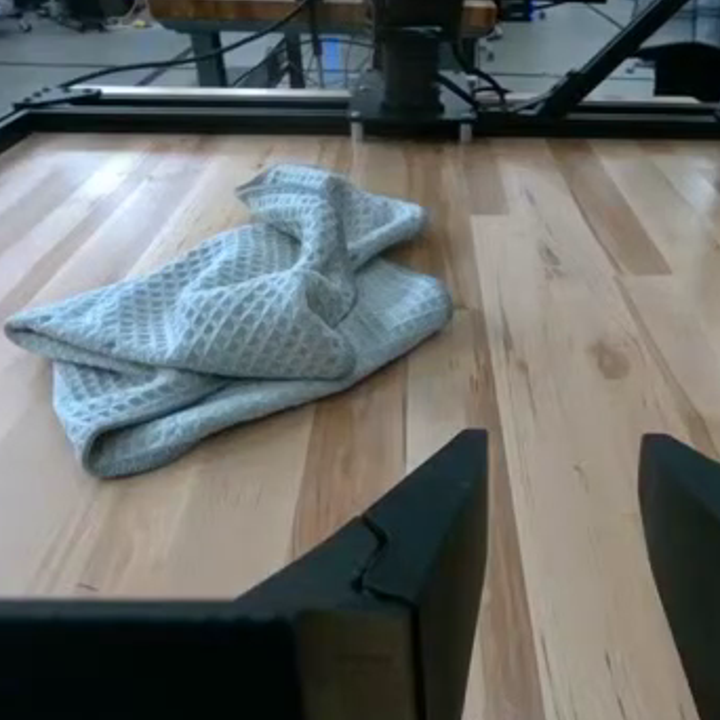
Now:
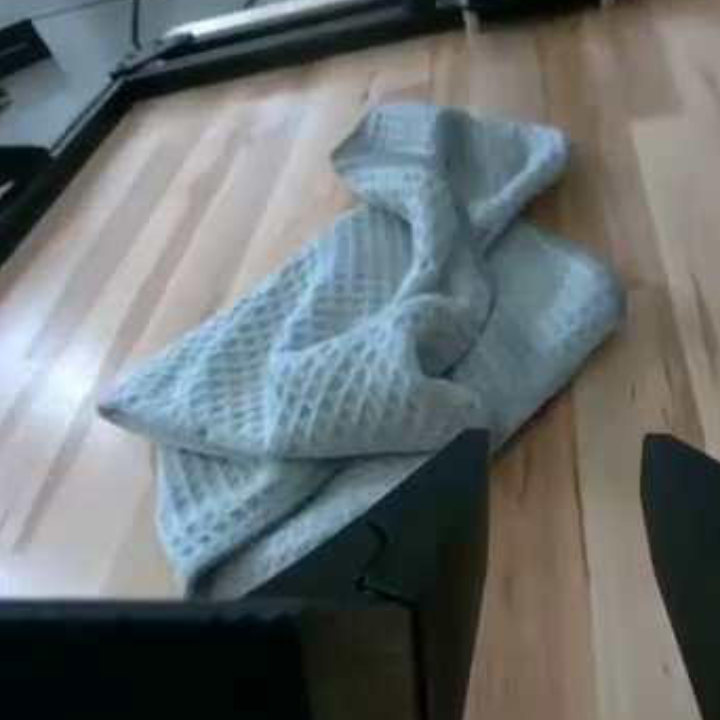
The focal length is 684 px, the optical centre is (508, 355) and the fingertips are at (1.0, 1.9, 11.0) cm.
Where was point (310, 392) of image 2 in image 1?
[217, 315]
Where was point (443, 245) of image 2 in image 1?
[327, 247]
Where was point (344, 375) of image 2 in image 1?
[247, 304]
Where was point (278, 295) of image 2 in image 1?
[184, 268]
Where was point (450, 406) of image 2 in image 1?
[322, 337]
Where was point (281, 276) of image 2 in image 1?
[188, 256]
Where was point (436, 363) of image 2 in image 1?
[318, 309]
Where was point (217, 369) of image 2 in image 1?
[128, 306]
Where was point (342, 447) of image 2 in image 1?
[232, 362]
